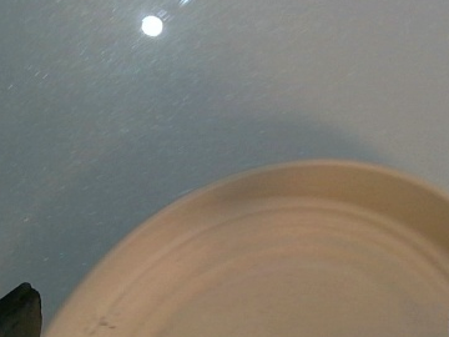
The off-center distance of the plate at (275, 308) from the gripper centerline is 2.1 centimeters right.
In the tool frame, the up-or-down offset from the tool line to the plate at (275, 308) is 6.1 centimeters down.
Measured along the approach axis, the fingertips are short of the plate at (275, 308) by 6.6 centimeters.
